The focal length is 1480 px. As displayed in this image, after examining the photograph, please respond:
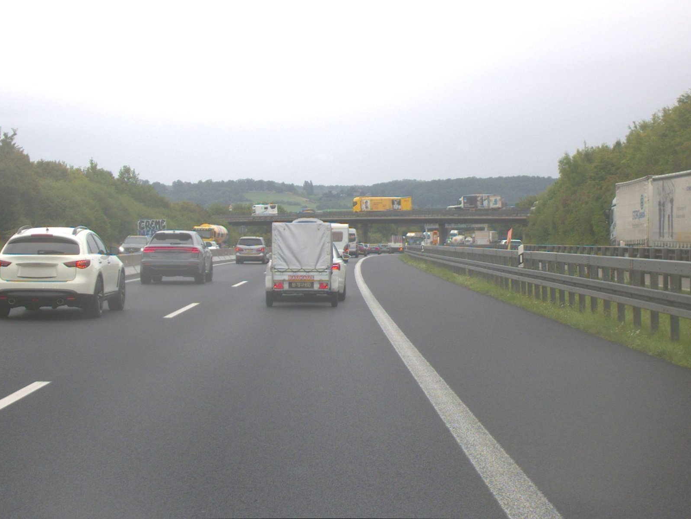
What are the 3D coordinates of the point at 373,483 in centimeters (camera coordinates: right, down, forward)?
(17, 137, 917)

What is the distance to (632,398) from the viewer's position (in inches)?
556

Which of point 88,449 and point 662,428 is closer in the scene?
point 88,449

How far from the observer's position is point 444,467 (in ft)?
32.1

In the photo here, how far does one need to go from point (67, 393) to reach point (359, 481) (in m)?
5.85

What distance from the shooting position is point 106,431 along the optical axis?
11.4 meters

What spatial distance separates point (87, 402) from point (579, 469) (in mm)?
5275

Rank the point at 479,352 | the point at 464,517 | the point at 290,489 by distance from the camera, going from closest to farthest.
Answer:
the point at 464,517 < the point at 290,489 < the point at 479,352

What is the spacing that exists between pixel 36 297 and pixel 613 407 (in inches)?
555

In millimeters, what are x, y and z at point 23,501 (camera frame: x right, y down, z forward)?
(-1853, 1382, 8476)

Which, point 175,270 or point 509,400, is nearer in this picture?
point 509,400

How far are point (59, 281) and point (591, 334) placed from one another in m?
9.02

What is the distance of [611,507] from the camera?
840cm

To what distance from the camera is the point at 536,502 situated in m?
8.60

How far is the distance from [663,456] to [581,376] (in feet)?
19.6

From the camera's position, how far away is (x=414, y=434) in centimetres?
1145

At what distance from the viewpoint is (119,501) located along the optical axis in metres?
8.41

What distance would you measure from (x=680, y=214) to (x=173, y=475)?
176ft

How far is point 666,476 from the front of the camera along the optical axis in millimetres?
9549

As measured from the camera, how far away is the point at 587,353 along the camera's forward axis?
767 inches

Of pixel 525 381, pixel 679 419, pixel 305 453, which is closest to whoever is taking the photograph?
pixel 305 453

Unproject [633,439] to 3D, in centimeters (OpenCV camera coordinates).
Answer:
(214, 133, 1106)

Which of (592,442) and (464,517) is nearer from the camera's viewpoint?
(464,517)
